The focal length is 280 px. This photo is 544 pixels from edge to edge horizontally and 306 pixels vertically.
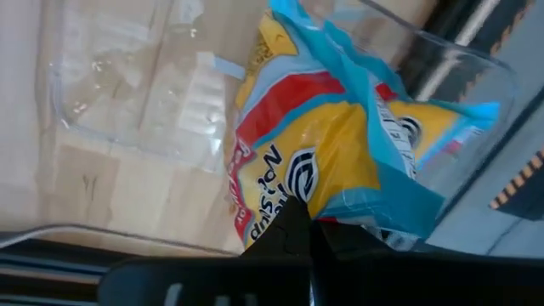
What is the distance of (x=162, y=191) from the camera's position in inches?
9.83

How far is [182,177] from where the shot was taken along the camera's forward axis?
246mm

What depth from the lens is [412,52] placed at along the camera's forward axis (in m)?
0.223

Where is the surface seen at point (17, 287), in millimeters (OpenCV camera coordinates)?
(-247, 126, 261)

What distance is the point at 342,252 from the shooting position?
0.200 feet

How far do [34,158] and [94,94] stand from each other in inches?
3.00

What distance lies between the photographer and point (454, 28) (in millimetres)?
212

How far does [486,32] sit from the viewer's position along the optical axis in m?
0.219

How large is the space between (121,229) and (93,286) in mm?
263

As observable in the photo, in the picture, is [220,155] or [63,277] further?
[63,277]

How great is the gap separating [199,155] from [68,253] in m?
0.165

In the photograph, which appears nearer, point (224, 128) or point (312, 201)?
point (312, 201)

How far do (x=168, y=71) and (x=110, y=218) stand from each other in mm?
151

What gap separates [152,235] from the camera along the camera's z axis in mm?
271

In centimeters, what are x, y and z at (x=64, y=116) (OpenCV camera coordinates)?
(-15.8, -2.9, 20.3)

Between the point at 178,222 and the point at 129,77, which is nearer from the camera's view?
the point at 129,77

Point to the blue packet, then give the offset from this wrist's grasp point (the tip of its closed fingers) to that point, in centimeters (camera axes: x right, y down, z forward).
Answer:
(289, 182), offset (-0.5, -0.9, -1.0)

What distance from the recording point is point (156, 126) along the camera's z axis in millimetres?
219
